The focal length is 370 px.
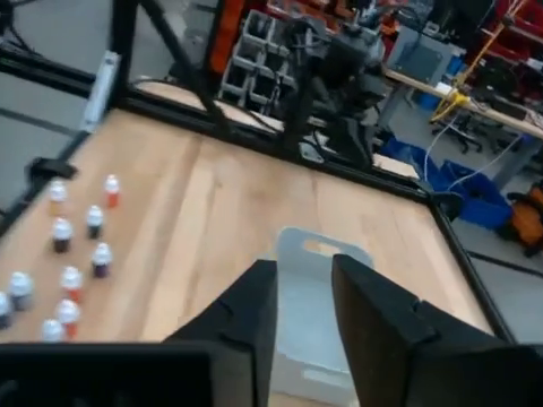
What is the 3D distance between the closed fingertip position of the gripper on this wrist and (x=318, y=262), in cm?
42.9

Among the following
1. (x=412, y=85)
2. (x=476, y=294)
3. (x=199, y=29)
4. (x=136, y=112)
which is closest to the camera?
(x=476, y=294)

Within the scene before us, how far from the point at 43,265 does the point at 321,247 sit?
36.6 cm

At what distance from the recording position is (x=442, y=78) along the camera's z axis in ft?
7.621

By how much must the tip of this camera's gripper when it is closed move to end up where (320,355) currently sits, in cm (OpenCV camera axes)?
(5.1, 16.9, 34.1)

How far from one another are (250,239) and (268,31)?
198.8 centimetres

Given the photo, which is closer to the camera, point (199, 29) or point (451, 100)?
point (451, 100)

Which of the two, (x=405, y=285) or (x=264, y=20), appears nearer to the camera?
(x=405, y=285)

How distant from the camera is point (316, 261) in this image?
527 mm

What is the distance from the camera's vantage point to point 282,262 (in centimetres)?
52.9

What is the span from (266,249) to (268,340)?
48.7 centimetres

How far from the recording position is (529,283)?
2.279 meters

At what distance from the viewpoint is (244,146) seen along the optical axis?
0.776 m

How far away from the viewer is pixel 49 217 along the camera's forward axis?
1.542ft

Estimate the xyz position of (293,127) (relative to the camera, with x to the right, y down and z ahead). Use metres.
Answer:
(0.044, -0.153, 0.734)

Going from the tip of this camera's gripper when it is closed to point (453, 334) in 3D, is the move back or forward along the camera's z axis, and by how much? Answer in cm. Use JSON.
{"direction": "back", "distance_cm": 4.8}

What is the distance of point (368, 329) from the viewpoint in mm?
78

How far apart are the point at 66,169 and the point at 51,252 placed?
6.22 inches

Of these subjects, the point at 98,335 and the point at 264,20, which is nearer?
the point at 98,335

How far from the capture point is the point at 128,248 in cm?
47.7

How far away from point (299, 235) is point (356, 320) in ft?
1.369

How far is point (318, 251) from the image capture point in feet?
1.814

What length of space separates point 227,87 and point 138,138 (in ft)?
6.025

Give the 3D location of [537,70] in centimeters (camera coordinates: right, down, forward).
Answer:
(290.6, -145.0, 397.0)

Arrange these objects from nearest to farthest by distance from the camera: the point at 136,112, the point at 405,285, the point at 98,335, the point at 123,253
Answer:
the point at 98,335, the point at 123,253, the point at 405,285, the point at 136,112

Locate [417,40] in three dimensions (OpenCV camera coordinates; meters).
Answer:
(0.835, -0.932, 2.082)

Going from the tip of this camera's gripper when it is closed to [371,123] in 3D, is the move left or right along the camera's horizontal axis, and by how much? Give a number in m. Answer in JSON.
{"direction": "right", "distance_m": 0.152}
